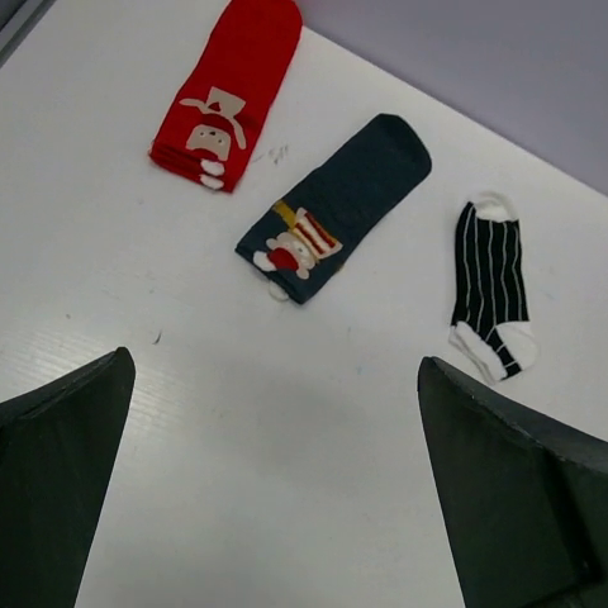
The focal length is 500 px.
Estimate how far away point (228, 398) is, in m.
0.400
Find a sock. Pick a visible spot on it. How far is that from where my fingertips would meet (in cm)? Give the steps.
Where the fingertips would meet: at (274, 366), depth ~ 14.9 cm
Sock: at (300, 243), depth ~ 44.9 cm
Forward = object depth - fingertip depth = 44.9 - 14.9 = 30.0 cm
Right of the fingertips ~ 1.2 cm
Down from the fingertips ~ -7.5 cm
Distance = sqrt(forward**2 + right**2 + down**2) = sqrt(30.0**2 + 1.2**2 + (-7.5)**2) = 30.9 cm
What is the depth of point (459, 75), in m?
0.541
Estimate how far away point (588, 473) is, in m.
0.065
